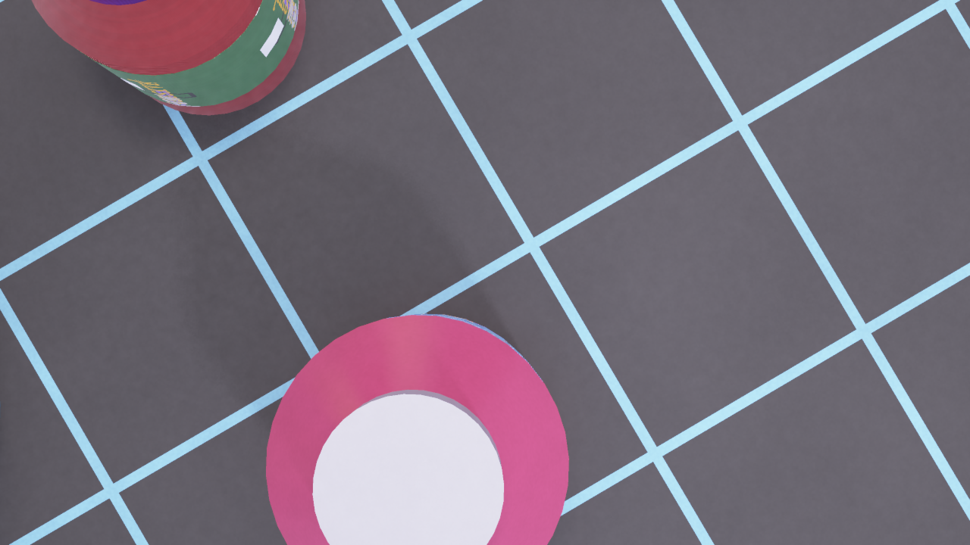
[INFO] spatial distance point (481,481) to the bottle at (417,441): 12 millimeters
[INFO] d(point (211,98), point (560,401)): 105 millimeters
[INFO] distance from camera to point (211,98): 317 millimeters
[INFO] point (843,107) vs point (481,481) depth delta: 114 millimeters
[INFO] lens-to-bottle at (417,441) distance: 229 millimeters
